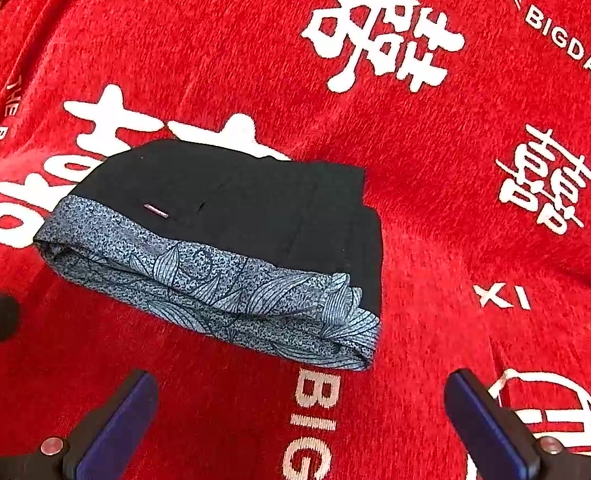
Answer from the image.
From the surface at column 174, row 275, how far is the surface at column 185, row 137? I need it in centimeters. 26.4 centimeters
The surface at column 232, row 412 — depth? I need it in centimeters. 20.6 centimeters
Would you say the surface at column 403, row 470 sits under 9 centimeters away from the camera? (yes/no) no
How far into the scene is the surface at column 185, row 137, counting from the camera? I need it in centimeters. 41.5 centimeters
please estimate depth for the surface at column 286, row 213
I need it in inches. 11.0 inches
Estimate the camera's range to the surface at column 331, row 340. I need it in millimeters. 235 millimeters
